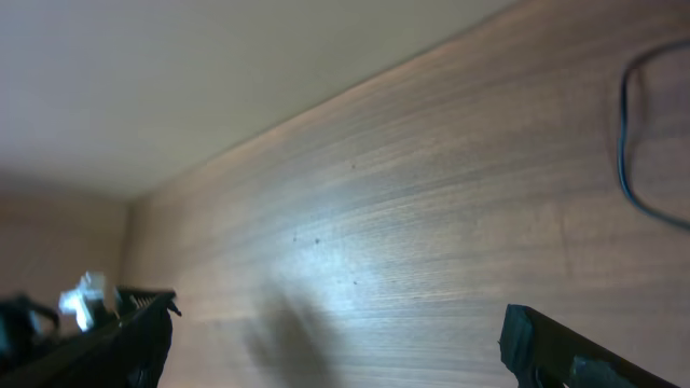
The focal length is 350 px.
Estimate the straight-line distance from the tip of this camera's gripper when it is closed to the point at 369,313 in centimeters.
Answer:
44.0

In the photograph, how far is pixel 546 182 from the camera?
416mm

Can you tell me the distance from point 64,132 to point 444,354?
2.689 ft

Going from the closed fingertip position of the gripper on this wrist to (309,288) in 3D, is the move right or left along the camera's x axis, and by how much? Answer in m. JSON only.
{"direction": "left", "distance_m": 0.053}

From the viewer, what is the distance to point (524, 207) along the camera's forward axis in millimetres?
423

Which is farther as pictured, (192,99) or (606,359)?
(192,99)

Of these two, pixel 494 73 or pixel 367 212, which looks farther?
pixel 367 212

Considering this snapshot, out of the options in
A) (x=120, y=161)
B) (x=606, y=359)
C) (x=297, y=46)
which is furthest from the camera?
(x=120, y=161)

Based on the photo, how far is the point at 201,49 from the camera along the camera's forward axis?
535mm

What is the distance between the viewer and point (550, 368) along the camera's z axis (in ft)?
0.255

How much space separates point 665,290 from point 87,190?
48.16 inches

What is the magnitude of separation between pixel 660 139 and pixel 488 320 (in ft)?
0.875

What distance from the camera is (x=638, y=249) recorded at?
351 millimetres

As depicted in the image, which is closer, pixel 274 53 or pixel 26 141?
pixel 274 53

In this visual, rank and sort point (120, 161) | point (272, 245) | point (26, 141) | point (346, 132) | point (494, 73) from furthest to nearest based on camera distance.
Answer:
1. point (120, 161)
2. point (26, 141)
3. point (272, 245)
4. point (346, 132)
5. point (494, 73)

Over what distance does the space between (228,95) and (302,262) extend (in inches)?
13.15

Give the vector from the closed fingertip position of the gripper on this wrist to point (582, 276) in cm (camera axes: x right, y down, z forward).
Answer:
(26.0, 5.5, 27.8)

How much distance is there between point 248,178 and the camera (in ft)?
2.488

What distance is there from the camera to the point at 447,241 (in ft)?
1.535

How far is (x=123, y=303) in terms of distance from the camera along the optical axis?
1.519 feet

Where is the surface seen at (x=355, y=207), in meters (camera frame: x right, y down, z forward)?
(0.022, 0.023, 0.571)

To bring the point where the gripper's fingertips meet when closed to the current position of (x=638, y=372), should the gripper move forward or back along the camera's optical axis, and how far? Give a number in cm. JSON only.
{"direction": "back", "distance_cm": 3.4}

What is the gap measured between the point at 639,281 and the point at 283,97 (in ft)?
1.909

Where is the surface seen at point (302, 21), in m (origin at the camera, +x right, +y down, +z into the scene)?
(-0.056, -0.247, 0.498)

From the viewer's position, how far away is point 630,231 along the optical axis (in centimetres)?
35.8

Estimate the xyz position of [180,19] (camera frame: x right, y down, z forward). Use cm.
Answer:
(-22.3, -24.1, 48.2)

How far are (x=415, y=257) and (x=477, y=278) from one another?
0.285ft
